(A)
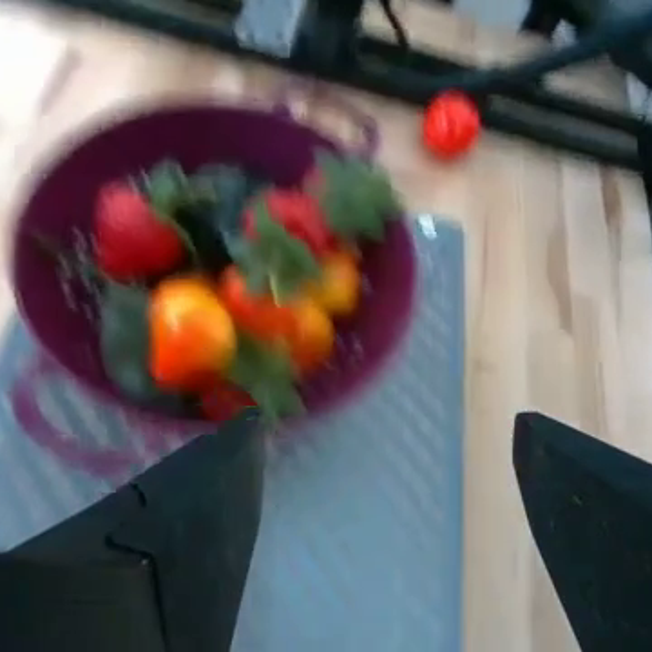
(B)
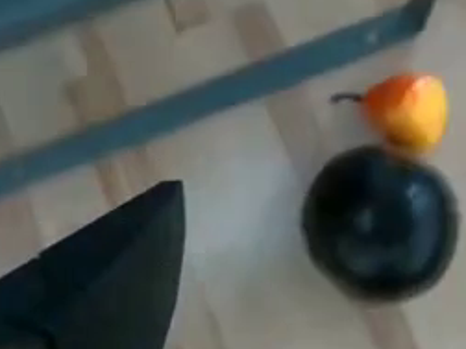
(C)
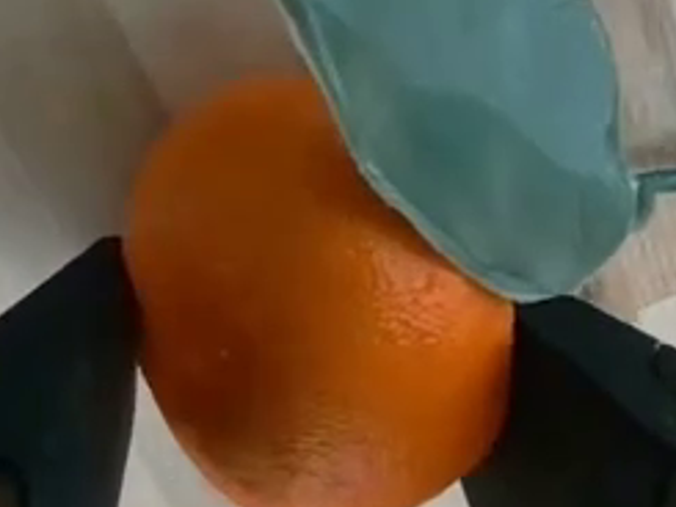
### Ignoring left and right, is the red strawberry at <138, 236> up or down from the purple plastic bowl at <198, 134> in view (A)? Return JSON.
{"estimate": "down"}

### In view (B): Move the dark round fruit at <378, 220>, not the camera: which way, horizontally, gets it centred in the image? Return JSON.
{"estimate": "left"}

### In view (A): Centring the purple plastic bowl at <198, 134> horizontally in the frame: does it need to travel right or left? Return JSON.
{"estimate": "right"}

